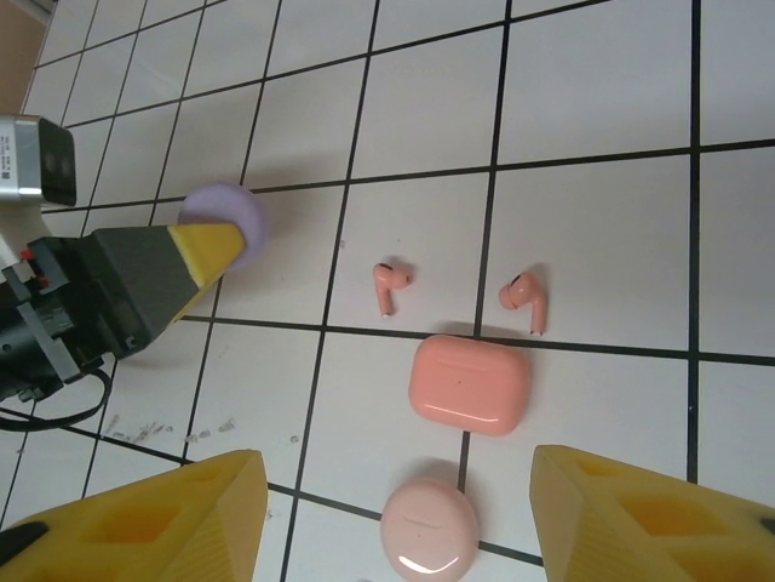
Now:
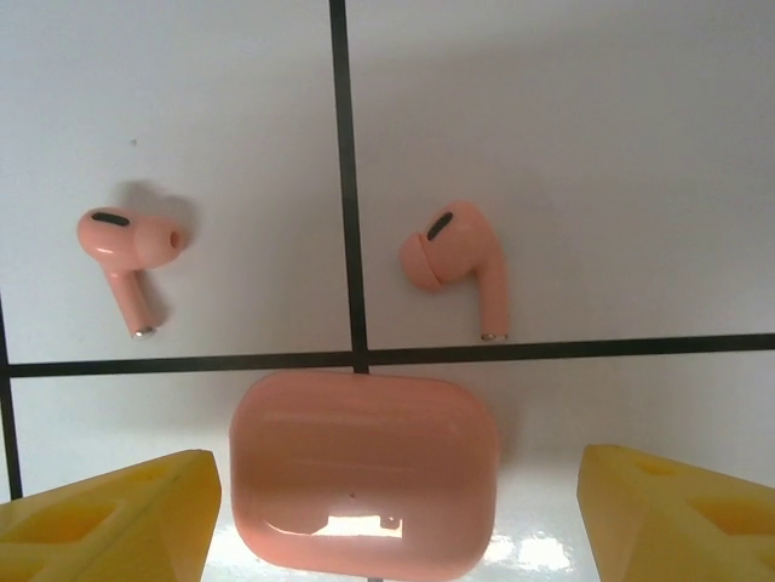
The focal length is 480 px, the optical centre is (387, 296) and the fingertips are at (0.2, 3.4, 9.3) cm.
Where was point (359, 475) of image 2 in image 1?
[464, 383]
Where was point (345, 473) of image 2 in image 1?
[458, 381]
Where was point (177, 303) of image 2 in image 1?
[402, 305]
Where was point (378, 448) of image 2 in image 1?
[474, 370]
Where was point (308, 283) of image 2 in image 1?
[458, 303]
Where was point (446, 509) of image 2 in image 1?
[501, 402]
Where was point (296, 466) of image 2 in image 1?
[438, 375]
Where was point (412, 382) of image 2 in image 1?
[494, 345]
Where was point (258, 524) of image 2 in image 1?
[418, 400]
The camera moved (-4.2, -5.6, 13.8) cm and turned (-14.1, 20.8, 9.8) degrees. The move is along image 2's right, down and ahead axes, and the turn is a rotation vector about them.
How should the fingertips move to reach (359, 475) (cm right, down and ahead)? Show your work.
In image 1: (464, 383)
Lens distortion: small
Corrected for the turn = (464, 383) rotated by (14.1, -20.8, -9.8) degrees = (291, 264)
Disparity in y = 264 - 475 = -211 px
Pixels from centre = 264 - 296 = -32 px
Depth = (focal length × move down - pixels from centre × move ahead) / disparity = (480 × (-5.6) - (-32) × 13.8) / (-211) = (-2688 - (-441.6)) / (-211) = -2246.4 / (-211) = 10.6 cm
Right of the camera = (x - centre x) × depth / focal length = (359 - 387) × 10.6 / 480 = -0.6 cm
Down from the camera = (y - centre y) × depth / focal length = (475 - 296) × 10.6 / 480 = 4.0 cm
Offset = (right, down, depth) - fingertips = (-0.6, 4.0, 10.6) - (0.2, 3.4, 9.3) = (-0.8, 0.6, 1.3) cm
Between the fingers? maybe
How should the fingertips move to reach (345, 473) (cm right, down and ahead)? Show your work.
In image 1: (458, 381)
Lens distortion: small
Corrected for the turn = (458, 381) rotated by (14.1, -20.8, -9.8) degrees = (285, 263)
Disparity in y = 263 - 473 = -210 px
Pixels from centre = 263 - 296 = -33 px
Depth = (focal length × move down - pixels from centre × move ahead) / disparity = (480 × (-5.6) - (-33) × 13.8) / (-210) = (-2688 - (-455.4)) / (-210) = -2232.6 / (-210) = 10.6 cm
Right of the camera = (x - centre x) × depth / focal length = (345 - 387) × 10.6 / 480 = -0.9 cm
Down from the camera = (y - centre y) × depth / focal length = (473 - 296) × 10.6 / 480 = 3.9 cm
Offset = (right, down, depth) - fingertips = (-0.9, 3.9, 10.6) - (0.2, 3.4, 9.3) = (-1.1, 0.5, 1.3) cm
Between the fingers? maybe
